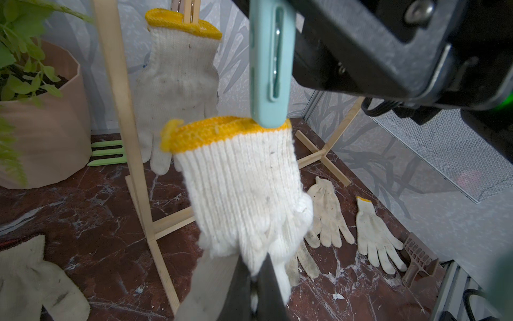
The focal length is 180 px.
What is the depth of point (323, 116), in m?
0.874
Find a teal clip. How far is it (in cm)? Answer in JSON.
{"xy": [270, 63], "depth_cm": 6.4}
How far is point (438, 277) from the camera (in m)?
0.516
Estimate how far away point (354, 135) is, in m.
0.769
